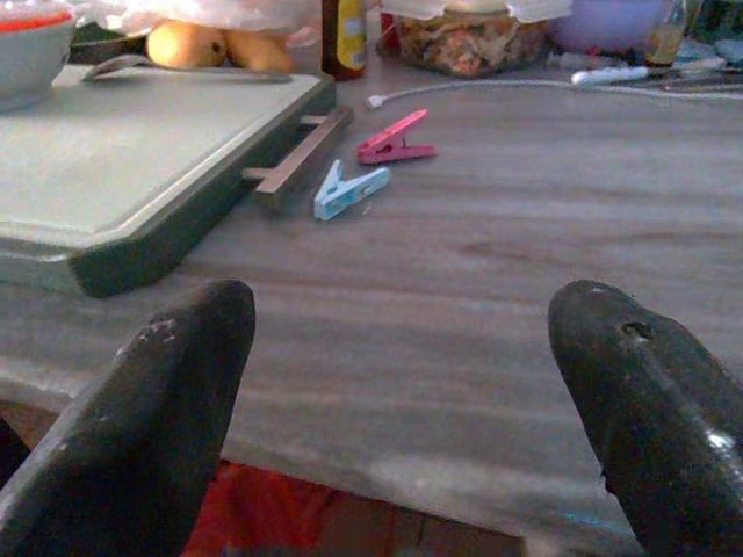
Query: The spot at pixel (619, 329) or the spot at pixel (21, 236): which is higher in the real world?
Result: The spot at pixel (619, 329)
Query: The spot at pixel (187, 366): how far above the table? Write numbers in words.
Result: Seventy millimetres
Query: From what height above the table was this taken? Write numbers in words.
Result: One hundred twenty-one millimetres
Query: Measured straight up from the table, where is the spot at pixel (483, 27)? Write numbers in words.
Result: Forty-two millimetres
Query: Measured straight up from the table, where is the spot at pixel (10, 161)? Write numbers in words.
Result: Twenty-one millimetres
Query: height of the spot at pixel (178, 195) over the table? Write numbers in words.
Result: Twenty millimetres
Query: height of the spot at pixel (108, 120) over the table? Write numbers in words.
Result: Nineteen millimetres
